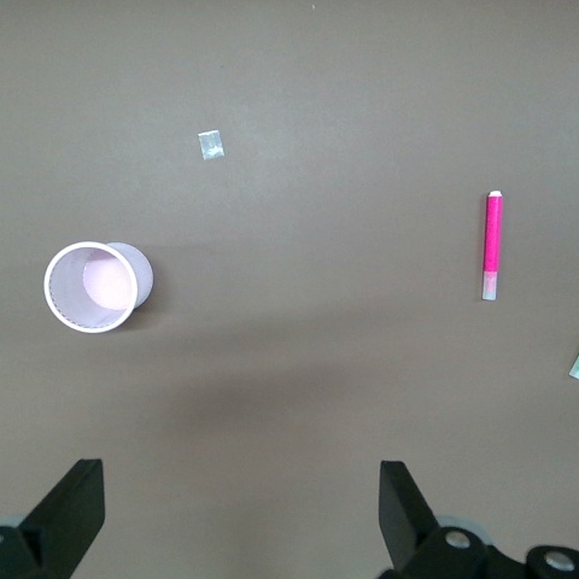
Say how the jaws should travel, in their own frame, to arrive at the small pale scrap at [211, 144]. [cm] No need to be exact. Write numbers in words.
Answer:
Six centimetres to the left, twenty centimetres up and thirty-eight centimetres forward
